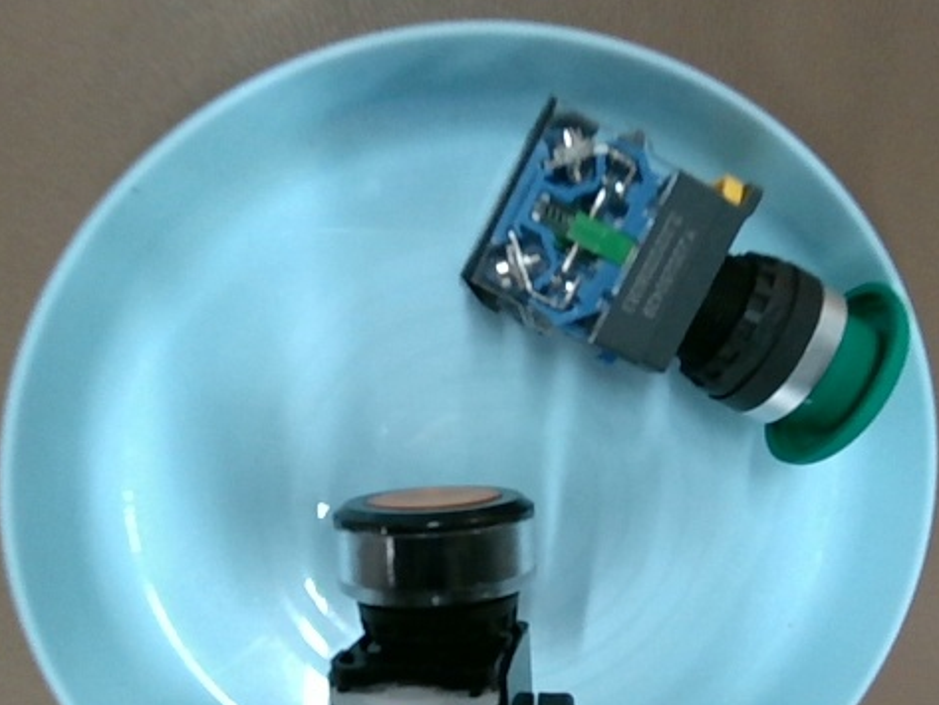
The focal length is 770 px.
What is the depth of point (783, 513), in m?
0.179
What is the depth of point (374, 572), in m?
0.117
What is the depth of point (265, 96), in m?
0.129
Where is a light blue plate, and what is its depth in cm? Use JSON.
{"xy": [257, 348], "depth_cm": 15.7}
